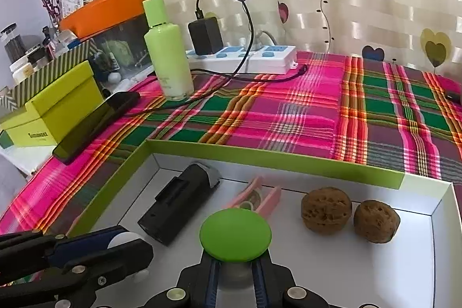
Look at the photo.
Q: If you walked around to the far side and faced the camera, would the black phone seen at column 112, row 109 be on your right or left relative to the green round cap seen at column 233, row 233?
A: right
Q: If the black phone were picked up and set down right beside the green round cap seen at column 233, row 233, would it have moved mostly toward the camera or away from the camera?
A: toward the camera
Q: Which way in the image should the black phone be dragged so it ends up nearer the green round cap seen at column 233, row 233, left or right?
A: right
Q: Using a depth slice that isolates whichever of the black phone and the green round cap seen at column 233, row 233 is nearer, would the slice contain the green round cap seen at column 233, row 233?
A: yes
